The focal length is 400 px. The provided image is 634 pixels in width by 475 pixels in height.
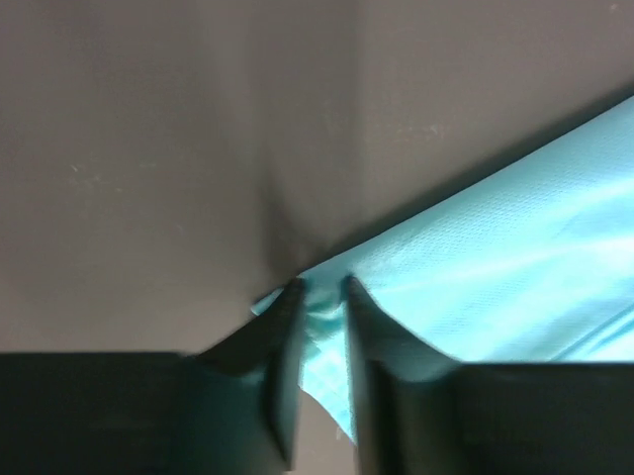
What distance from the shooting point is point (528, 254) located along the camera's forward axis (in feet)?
0.539

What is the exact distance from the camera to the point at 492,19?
4.40 inches

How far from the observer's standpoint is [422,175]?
0.136 meters

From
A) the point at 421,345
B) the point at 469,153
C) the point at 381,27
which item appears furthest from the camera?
the point at 469,153

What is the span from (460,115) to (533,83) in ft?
0.084

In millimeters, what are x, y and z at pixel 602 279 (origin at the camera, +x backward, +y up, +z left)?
(-184, -20, -135)

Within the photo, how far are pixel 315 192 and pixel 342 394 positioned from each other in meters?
0.105

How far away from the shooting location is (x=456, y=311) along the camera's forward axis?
0.585 ft

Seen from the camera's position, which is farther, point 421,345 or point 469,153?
point 469,153

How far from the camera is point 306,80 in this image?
0.111 m

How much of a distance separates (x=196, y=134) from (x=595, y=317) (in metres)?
0.209

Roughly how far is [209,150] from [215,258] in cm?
3.9

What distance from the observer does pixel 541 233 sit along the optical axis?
0.520 feet

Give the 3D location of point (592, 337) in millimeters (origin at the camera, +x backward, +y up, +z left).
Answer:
(-206, -53, -146)

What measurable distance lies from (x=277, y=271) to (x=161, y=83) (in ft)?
0.240

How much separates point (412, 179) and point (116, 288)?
0.109 m

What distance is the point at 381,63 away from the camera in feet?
0.369

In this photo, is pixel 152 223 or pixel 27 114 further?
pixel 152 223

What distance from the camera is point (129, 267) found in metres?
0.133

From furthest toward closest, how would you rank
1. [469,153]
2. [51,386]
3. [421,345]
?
[469,153] → [421,345] → [51,386]

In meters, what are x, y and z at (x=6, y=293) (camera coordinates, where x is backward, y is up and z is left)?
(-0.129, -0.018, 0.102)

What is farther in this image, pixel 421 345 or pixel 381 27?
pixel 381 27

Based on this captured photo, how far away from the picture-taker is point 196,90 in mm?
107
